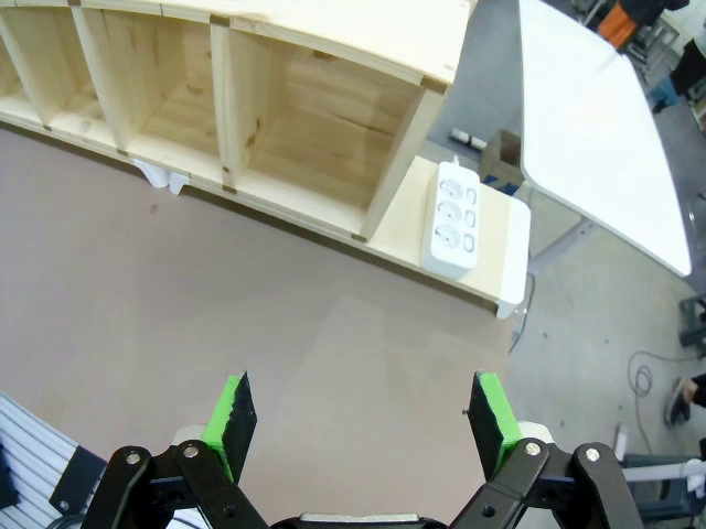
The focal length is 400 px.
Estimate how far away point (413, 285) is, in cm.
59.2
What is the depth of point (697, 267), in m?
2.318
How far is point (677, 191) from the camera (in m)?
2.632
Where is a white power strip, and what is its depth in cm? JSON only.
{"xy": [449, 243], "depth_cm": 52.4}
